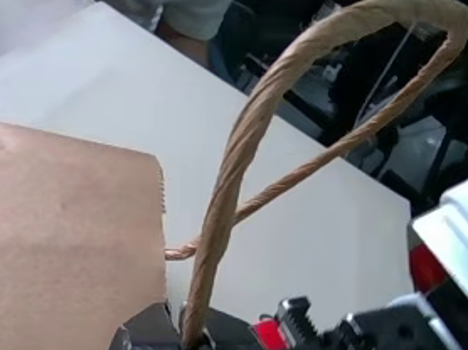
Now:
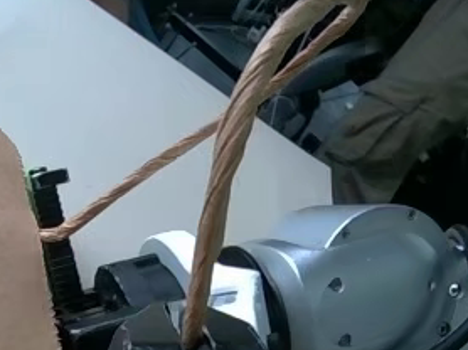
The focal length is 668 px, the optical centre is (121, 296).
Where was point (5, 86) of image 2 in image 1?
[97, 127]
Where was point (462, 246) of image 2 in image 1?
moved
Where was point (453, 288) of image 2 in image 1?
moved
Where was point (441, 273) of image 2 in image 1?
moved
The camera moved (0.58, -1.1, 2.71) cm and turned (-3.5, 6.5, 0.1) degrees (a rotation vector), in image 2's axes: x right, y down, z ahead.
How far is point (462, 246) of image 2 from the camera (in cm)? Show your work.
Match in image 1: it moved, so can't triangulate
Estimated depth ≈ 25.7 cm
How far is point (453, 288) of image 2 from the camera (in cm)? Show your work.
Match in image 1: it moved, so can't triangulate
Estimated depth ≈ 24.9 cm
